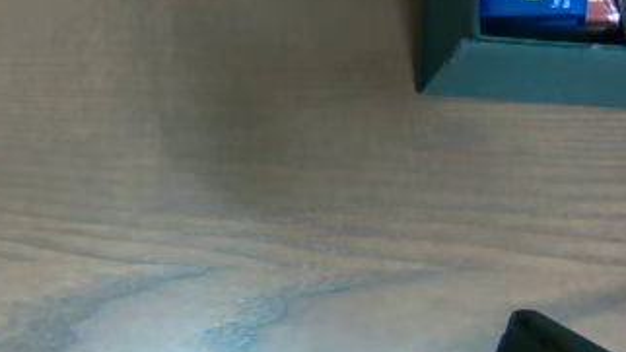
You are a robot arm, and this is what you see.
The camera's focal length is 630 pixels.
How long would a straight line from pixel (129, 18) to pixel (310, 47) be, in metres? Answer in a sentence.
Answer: From pixel (129, 18) to pixel (310, 47) it is 0.097 m.
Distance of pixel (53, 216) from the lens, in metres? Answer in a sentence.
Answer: Measured from the camera, pixel (53, 216) is 0.304 m away.
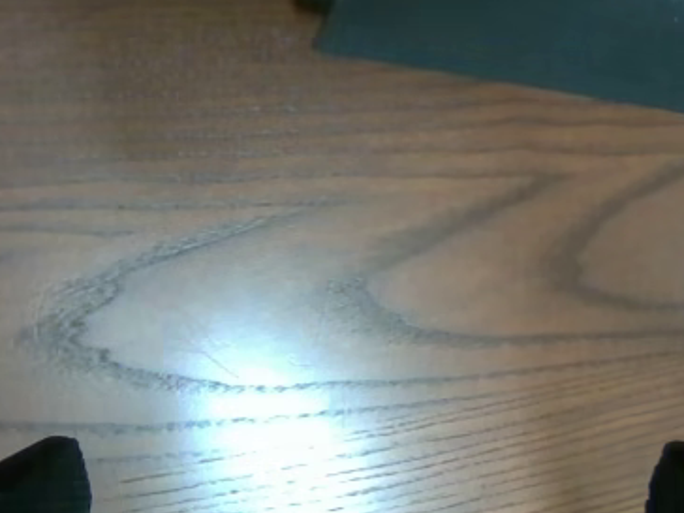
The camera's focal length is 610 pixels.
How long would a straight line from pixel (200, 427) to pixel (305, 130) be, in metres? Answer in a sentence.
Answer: From pixel (200, 427) to pixel (305, 130) it is 0.126 m.
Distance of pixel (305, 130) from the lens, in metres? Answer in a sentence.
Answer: Measured from the camera, pixel (305, 130) is 0.232 m away.
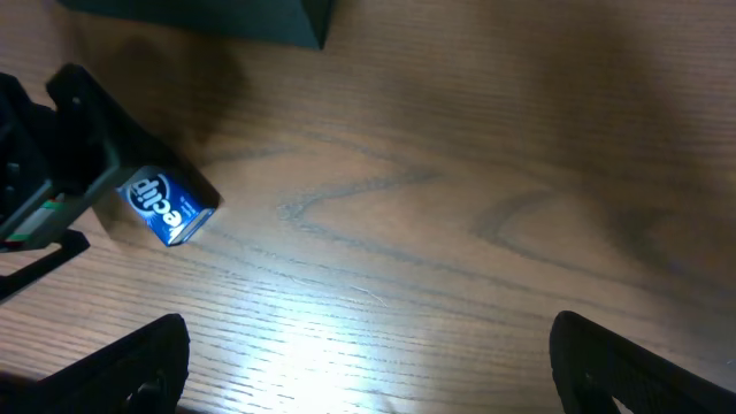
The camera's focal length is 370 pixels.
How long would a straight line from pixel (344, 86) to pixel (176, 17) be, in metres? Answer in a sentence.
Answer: From pixel (344, 86) to pixel (176, 17) it is 0.131 m.
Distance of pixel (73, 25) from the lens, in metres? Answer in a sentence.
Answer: Measured from the camera, pixel (73, 25) is 0.287 m away.
